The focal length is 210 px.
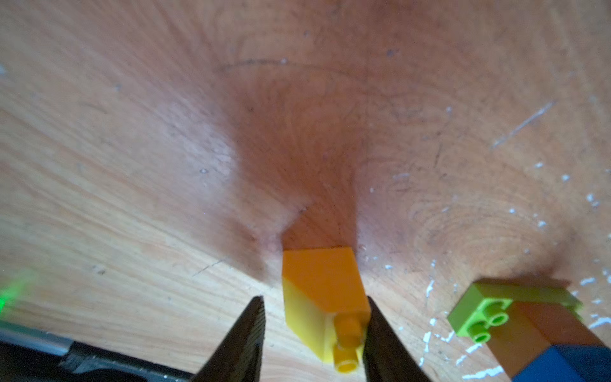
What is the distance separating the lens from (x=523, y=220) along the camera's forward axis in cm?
9.8

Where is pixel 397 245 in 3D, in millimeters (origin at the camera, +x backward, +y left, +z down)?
(-100, -42, 27)

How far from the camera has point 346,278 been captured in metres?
0.09

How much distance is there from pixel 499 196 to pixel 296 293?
9.3 cm

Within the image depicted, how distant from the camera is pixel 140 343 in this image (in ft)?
0.39

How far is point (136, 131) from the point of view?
0.07 m

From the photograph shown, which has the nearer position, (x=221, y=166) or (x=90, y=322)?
(x=221, y=166)

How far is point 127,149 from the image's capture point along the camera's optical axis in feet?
0.23

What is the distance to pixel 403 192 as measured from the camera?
0.09 meters

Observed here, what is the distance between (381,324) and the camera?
0.07 metres

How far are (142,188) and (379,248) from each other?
0.10 meters

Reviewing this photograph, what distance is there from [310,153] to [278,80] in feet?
0.08

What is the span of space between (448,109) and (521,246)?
86 millimetres

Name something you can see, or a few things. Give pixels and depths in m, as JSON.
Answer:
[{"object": "lime plate", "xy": [472, 309], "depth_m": 0.115}, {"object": "loose yellow lego brick", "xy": [322, 287], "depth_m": 0.082}]

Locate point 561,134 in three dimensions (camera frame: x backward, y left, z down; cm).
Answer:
(-8.0, -9.5, -1.8)

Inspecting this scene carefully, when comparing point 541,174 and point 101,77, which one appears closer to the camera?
point 101,77

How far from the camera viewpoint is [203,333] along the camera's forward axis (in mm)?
120

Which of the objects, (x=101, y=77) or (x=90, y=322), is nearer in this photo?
(x=101, y=77)
